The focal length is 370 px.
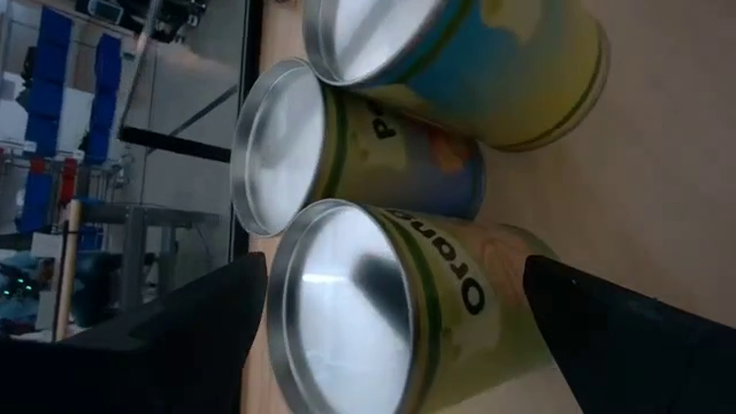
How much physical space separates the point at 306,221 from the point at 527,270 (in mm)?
68

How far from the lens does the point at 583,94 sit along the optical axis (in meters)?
0.145

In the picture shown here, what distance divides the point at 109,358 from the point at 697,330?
91 mm

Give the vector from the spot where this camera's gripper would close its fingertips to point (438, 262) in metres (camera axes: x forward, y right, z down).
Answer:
(-0.013, 0.008, -0.005)

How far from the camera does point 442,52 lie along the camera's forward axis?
4.00 inches

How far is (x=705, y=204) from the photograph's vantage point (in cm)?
12.4

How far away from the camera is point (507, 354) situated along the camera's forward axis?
0.369 ft

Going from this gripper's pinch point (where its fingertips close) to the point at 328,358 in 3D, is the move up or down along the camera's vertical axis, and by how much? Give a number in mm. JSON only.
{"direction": "down", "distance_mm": 24}

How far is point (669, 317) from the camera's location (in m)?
0.068

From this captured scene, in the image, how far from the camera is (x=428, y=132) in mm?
157

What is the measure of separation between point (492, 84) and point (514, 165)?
0.063 meters

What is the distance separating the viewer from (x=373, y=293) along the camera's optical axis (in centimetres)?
9.5

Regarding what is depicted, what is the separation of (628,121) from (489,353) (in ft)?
0.349

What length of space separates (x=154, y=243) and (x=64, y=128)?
2.514 meters

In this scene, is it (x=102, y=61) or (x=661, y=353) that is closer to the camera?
(x=661, y=353)

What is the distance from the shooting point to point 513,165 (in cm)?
17.4

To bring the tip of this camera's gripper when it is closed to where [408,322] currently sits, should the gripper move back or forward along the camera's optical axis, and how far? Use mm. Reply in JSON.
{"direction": "back", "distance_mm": 23}

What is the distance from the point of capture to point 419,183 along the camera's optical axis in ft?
0.501

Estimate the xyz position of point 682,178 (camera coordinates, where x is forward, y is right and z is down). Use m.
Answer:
(0.129, 0.109, -0.011)

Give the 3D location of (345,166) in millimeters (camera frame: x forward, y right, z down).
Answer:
(125, -8, -15)

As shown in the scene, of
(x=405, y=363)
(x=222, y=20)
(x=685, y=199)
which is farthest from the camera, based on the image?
(x=222, y=20)

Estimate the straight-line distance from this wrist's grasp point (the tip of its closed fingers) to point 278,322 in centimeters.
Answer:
4.9

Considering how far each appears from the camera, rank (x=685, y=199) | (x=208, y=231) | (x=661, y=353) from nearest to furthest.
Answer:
(x=661, y=353) < (x=685, y=199) < (x=208, y=231)

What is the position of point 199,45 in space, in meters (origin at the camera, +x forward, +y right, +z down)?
(3.535, -1.637, -1.578)

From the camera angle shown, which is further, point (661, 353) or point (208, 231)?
point (208, 231)

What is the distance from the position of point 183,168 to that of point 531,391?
3770 mm
